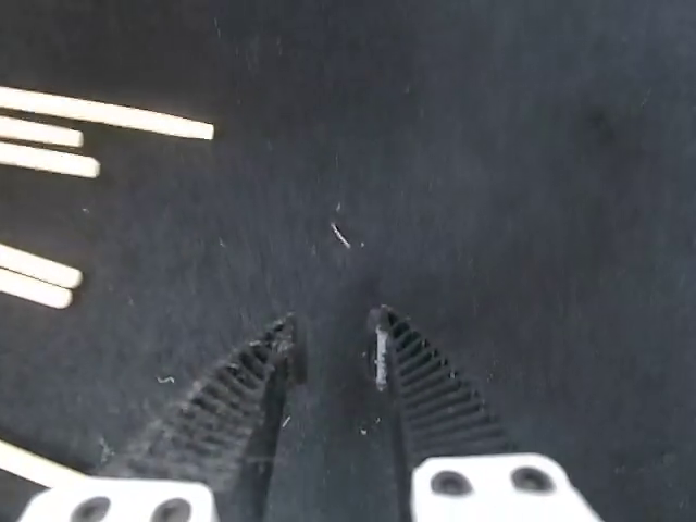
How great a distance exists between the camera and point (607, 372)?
15.5cm

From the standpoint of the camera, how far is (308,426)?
14.6cm

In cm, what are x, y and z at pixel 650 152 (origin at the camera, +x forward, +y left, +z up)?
(16.0, -10.0, 3.3)

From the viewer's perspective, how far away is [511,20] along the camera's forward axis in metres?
0.159

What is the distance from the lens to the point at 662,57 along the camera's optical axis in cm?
16.3

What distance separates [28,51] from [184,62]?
0.147ft

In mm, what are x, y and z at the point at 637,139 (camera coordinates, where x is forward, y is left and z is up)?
(160, -96, 37)

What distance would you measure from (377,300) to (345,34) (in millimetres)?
83

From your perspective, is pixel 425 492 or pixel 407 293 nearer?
pixel 425 492

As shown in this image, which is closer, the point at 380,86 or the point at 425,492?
the point at 425,492

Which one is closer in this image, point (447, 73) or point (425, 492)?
point (425, 492)

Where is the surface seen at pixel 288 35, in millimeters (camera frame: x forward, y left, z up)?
(152, 16, 67)

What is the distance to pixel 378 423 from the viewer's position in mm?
148

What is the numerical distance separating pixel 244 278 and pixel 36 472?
79 millimetres

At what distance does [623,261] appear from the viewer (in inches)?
6.19

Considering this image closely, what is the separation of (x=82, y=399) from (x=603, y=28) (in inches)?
7.76

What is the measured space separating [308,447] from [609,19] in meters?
0.166

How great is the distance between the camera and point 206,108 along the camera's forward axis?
5.84 inches

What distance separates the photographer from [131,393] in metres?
0.142

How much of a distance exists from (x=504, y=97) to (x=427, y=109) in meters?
0.025

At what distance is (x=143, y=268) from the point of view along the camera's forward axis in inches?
5.67
